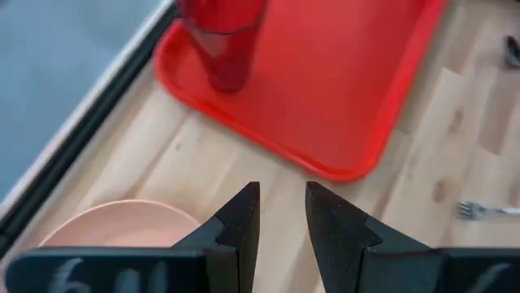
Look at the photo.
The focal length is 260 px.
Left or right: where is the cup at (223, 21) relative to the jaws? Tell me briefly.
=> Left, judging by the image.
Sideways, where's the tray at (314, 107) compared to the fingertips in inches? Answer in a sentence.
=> That's 2.7 inches to the right.
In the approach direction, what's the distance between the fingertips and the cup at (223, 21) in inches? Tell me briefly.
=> Still 9.8 inches.
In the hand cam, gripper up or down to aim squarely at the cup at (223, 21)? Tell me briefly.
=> Up, in its own frame.
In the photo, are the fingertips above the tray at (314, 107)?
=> No.
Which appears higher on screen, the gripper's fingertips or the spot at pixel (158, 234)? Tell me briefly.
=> The gripper's fingertips are higher in the shot.
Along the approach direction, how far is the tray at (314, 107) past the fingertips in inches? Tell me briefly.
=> Something like 11.8 inches.
